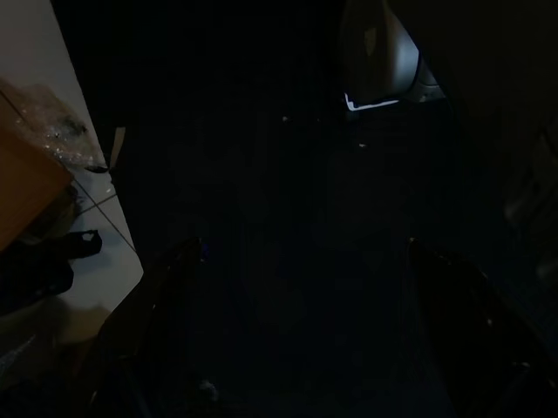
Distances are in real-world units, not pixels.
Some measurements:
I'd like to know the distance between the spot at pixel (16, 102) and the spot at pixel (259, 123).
Best guess: 41.7 centimeters.
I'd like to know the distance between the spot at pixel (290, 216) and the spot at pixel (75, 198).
Best guess: 42.2 centimeters.
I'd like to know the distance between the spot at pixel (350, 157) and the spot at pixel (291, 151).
Best guess: 10.8 centimeters.
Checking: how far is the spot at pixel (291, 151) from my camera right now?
Around 65.5 centimeters.
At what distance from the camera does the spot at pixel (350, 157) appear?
I'd say 65.7 centimeters.
